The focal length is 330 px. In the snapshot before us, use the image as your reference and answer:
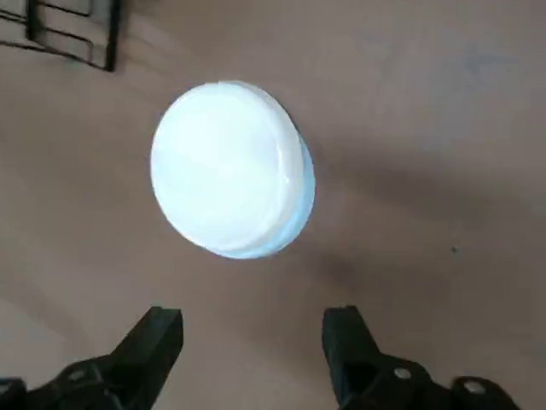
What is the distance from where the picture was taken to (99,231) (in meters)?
0.466

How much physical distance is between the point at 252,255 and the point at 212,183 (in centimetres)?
9.2

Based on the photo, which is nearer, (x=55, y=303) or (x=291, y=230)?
(x=291, y=230)

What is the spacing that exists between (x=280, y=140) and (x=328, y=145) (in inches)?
1.91

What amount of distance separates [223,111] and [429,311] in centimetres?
28.0

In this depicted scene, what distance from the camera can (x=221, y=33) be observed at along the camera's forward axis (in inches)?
13.00

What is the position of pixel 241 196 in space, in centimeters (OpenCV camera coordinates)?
(-3.4, -1.2, 33.0)

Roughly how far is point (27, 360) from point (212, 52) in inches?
26.62

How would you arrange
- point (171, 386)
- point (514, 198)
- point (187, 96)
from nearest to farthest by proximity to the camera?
1. point (514, 198)
2. point (187, 96)
3. point (171, 386)

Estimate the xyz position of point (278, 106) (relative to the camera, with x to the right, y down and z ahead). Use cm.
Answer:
(0.3, -9.8, 31.8)

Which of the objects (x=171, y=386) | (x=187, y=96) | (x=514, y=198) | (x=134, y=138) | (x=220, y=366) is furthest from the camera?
(x=171, y=386)

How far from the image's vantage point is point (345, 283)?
35.1 centimetres

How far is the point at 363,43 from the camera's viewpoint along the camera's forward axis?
0.287 m

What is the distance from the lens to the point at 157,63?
36.5cm

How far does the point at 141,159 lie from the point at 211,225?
0.449 feet

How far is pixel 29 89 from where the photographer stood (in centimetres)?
44.4

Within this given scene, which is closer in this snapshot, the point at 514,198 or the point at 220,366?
the point at 514,198

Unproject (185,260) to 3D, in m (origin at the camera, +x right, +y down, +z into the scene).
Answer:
(-0.115, 0.066, 0.422)

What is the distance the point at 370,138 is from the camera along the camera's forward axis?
0.305 metres

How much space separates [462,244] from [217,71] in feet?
0.962

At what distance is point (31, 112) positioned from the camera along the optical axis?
45.4 centimetres

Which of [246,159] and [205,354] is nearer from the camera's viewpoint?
[246,159]

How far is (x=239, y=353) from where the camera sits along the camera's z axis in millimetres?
432
